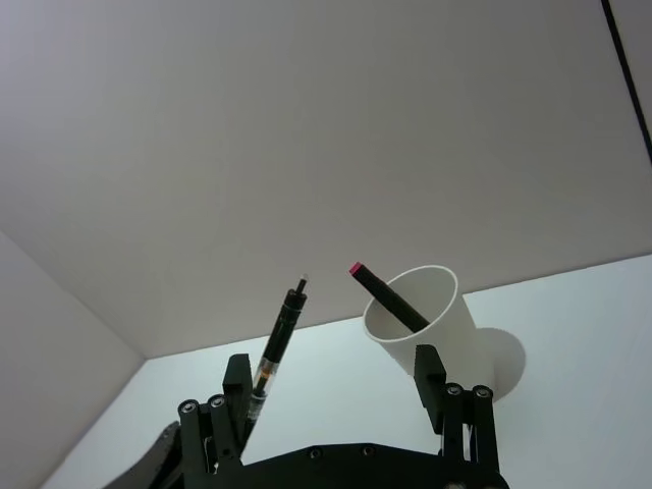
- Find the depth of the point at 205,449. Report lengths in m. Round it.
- 0.13 meters
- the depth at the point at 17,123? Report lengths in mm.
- 569 millimeters
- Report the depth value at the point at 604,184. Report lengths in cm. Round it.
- 34 centimeters
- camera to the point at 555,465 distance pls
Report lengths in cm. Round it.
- 29 centimeters
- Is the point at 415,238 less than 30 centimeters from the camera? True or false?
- false
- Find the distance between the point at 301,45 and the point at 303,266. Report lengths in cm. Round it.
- 28 centimeters
